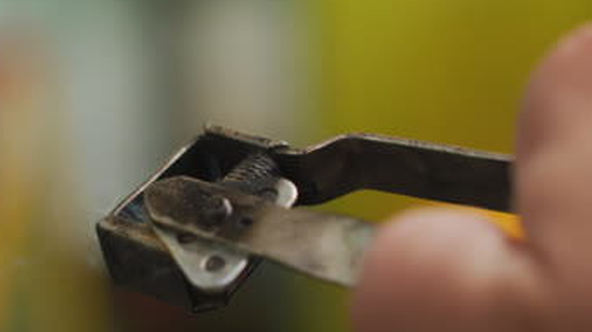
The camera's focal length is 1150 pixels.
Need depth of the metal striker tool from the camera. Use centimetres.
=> 12.3 centimeters
